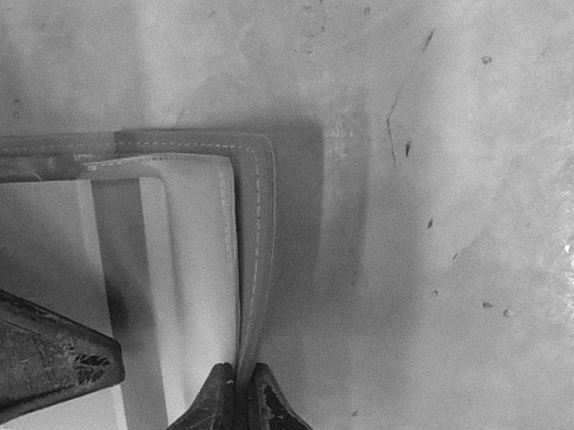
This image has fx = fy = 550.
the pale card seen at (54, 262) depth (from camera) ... 15.6 cm
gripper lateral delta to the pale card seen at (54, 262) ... 5.5 cm left
